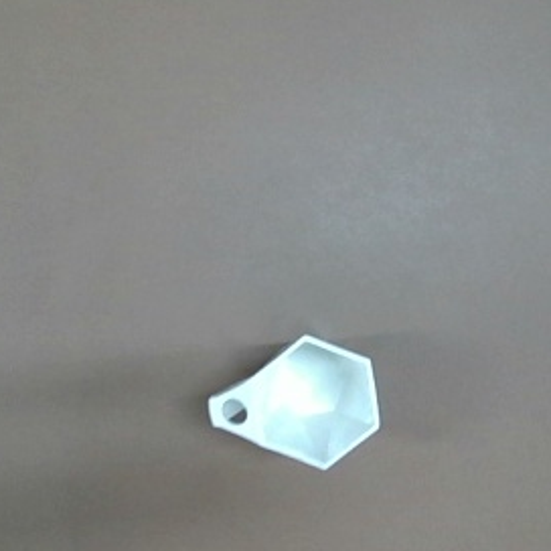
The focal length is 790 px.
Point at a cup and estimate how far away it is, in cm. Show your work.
Pixel: (312, 404)
Edges: (247, 377), (378, 426)
Apparent size = √((378 - 247)² + (426 - 377)²) = 140 px
Physical size ≈ 10.2 cm
Depth = focal length · physical size / apparent size = 790 · 10.2 / 140 = 57.6 cm
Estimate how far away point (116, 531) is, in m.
0.608
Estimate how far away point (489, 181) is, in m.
0.585
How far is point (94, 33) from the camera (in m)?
0.573
